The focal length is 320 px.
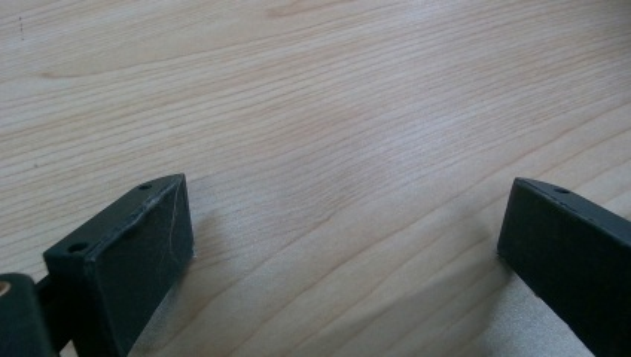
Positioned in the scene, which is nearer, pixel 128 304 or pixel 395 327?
pixel 128 304

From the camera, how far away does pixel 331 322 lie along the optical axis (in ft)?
0.28

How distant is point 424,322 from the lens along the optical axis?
86 mm

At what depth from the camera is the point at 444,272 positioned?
3.59 inches

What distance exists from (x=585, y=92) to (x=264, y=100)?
119mm

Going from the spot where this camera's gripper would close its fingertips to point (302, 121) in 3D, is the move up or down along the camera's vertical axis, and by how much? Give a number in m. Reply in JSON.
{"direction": "up", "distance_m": 0.026}

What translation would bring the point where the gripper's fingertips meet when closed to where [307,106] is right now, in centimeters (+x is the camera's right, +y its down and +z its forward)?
(-1.3, -3.2, 0.3)

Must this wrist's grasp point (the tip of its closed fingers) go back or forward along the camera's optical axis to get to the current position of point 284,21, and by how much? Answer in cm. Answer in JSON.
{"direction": "forward", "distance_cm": 2.1}

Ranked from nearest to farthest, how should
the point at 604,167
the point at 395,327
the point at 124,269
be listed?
1. the point at 124,269
2. the point at 395,327
3. the point at 604,167

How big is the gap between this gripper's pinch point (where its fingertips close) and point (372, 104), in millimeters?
35

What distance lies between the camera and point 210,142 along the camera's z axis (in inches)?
4.29

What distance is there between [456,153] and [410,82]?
33mm

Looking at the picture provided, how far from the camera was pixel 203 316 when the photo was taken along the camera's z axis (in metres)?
0.09

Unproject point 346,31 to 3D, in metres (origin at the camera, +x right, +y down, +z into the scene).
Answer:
(0.013, -0.060, 0.131)

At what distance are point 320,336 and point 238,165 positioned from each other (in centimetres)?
5.7

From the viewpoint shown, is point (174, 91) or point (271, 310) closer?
point (271, 310)

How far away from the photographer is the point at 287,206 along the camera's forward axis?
0.10 meters

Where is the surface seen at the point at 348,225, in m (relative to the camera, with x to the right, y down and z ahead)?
(0.011, 0.014, 0.097)

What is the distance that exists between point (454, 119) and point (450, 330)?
0.226ft

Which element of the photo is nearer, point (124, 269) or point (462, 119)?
point (124, 269)

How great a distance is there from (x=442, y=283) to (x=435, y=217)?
1.9 centimetres

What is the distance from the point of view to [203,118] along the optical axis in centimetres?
11.3

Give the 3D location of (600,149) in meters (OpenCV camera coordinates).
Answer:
(0.097, -0.010, 0.108)

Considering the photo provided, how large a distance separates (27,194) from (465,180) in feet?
0.46

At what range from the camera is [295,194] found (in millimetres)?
101

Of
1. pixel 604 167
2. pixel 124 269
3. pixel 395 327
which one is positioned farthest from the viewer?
pixel 604 167

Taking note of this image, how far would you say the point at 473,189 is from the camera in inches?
4.01
